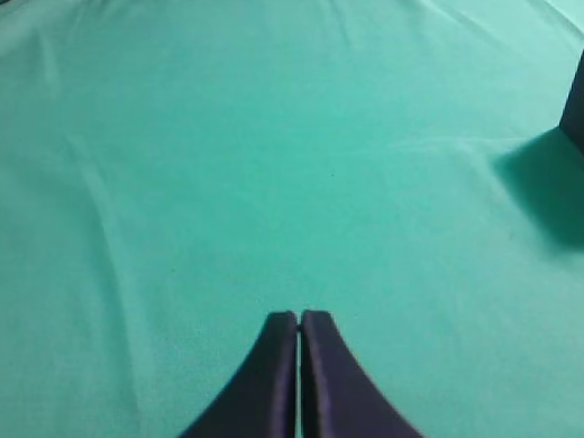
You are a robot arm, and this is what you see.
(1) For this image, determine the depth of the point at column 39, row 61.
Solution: 50.5 cm.
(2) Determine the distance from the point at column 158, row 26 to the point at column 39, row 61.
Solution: 11.9 cm.
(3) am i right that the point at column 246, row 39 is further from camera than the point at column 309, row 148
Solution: Yes.
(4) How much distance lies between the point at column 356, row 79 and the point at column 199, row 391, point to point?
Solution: 29.8 cm.
